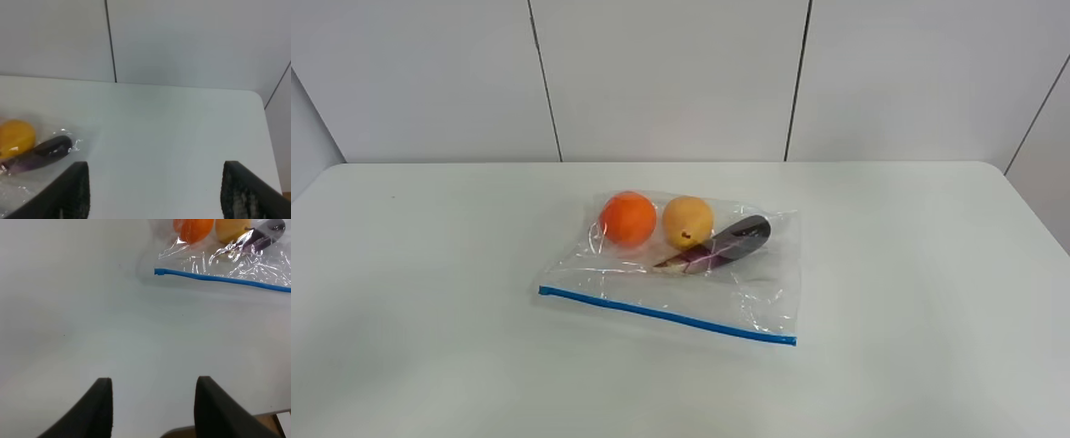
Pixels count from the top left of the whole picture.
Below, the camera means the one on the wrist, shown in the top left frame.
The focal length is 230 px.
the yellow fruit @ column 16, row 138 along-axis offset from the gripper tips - 32.4 centimeters
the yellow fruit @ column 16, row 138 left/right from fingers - 26.3 centimeters left
